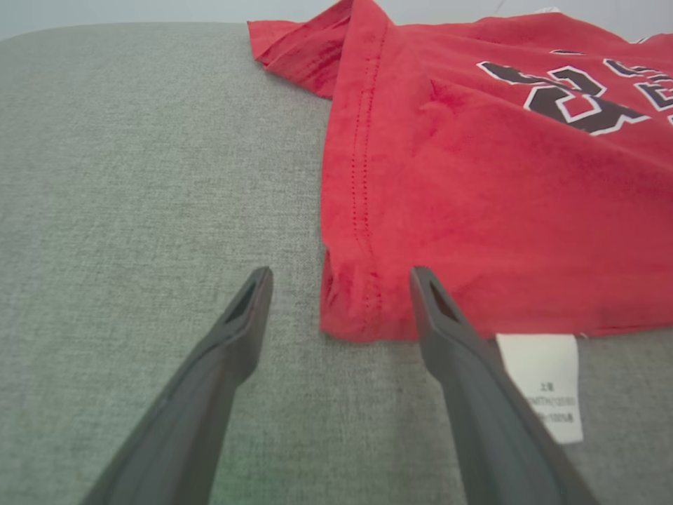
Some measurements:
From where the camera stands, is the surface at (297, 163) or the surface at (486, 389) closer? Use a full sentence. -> Looking at the surface at (297, 163) and the surface at (486, 389), what sits nearer the lens is the surface at (486, 389).
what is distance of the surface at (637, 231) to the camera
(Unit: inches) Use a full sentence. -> The camera is separated from the surface at (637, 231) by 5.5 inches.
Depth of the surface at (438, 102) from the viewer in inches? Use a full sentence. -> From where the picture was taken, the surface at (438, 102) is about 7.1 inches away.
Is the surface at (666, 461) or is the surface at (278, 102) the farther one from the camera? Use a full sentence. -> Between the surface at (666, 461) and the surface at (278, 102), the one lying at greater depth is the surface at (278, 102).
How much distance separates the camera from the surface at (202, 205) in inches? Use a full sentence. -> The range from the camera to the surface at (202, 205) is 5.7 inches.
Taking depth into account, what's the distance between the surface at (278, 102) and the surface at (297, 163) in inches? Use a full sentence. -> A string stretched from the surface at (278, 102) to the surface at (297, 163) would measure 2.3 inches.
